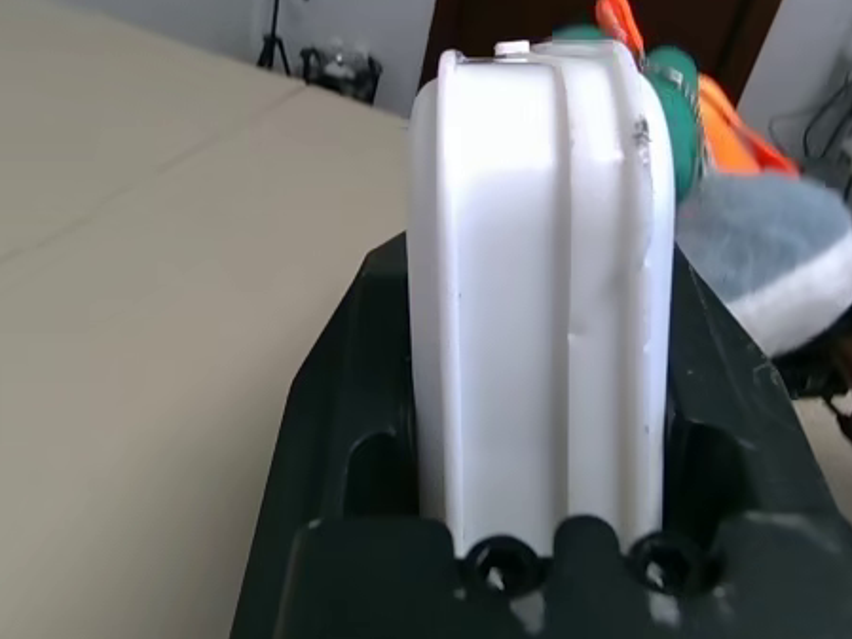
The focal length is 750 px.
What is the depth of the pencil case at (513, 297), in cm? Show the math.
Real size ~ 2.7 cm
Edges: (410, 297), (670, 297)
Size in the image = 670 - 410 = 260 px
Distance from the camera = focal length * real size / size in the image = 750 * 2.7 / 260 = 7.8 cm
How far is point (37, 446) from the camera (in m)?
0.352
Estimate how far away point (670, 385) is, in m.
0.082
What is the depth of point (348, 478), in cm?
7.1
